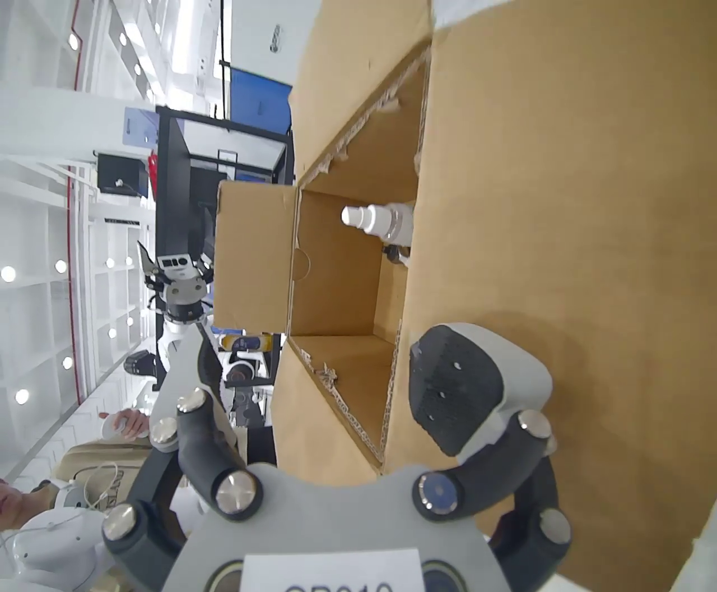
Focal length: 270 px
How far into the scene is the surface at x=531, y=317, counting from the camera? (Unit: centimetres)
Approx. 10.0 centimetres
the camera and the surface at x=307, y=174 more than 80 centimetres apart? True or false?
False
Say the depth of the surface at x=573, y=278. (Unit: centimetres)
Approx. 9.1 centimetres
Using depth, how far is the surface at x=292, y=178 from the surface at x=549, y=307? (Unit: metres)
Approx. 0.815 metres
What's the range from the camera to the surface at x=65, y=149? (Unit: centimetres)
Approx. 240.9 centimetres
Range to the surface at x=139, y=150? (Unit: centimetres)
Approx. 262.8 centimetres
